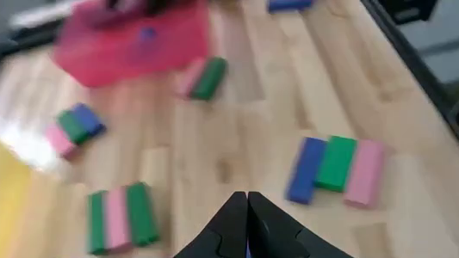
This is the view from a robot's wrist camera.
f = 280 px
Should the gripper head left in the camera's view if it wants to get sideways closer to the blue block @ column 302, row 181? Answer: no
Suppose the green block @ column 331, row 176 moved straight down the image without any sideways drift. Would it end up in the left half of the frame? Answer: no
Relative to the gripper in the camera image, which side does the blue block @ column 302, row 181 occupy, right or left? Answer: right
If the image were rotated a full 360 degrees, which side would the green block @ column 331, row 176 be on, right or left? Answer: right
